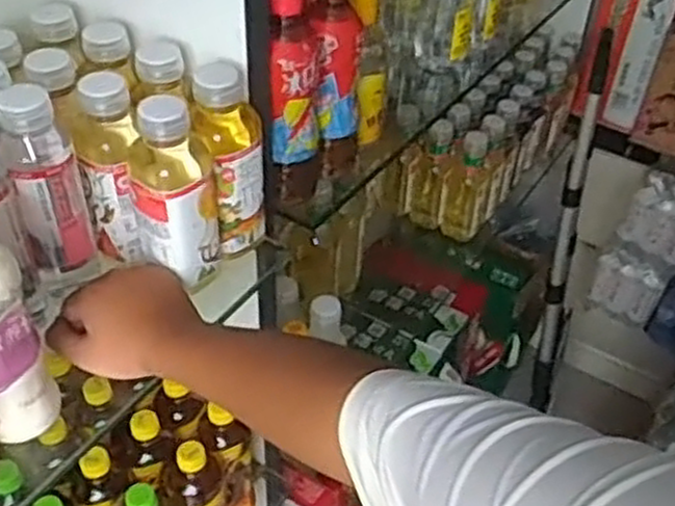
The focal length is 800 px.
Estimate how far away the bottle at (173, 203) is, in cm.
68.3
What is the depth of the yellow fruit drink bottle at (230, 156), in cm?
73.4
